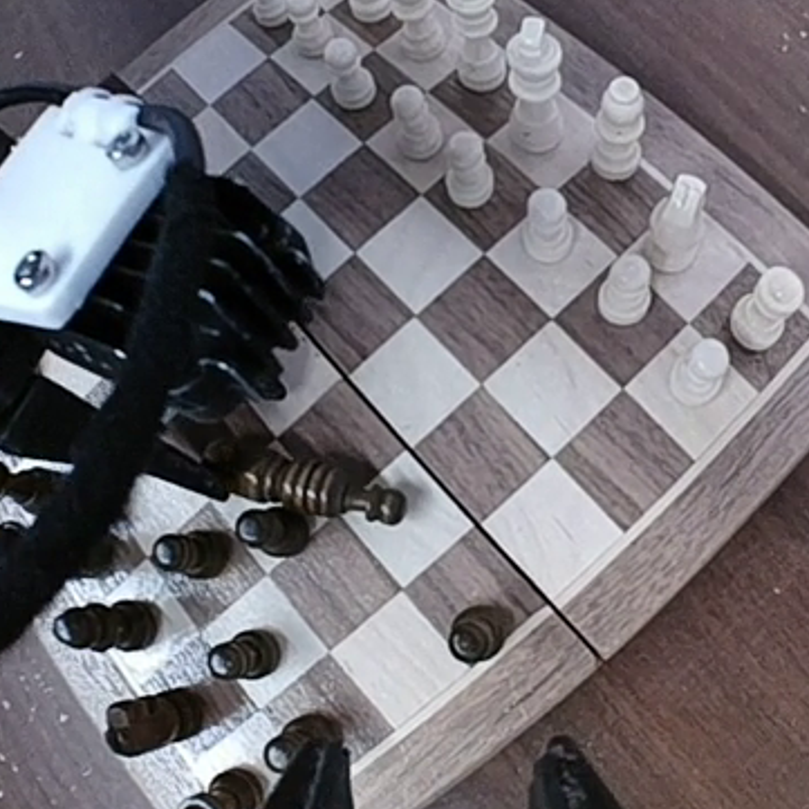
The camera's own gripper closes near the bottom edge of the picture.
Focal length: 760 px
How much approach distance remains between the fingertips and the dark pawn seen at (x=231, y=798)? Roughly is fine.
6 centimetres
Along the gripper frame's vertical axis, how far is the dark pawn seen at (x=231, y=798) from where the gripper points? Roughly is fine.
down by 11 centimetres
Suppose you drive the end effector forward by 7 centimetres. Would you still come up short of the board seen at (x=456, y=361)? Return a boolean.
true
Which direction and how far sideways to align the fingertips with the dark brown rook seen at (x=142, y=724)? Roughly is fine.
left by 8 centimetres
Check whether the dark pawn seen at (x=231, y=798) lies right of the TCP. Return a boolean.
false
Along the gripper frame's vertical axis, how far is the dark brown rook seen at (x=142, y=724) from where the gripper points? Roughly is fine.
down by 8 centimetres
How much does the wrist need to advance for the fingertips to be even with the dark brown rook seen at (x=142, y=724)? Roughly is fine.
7 centimetres
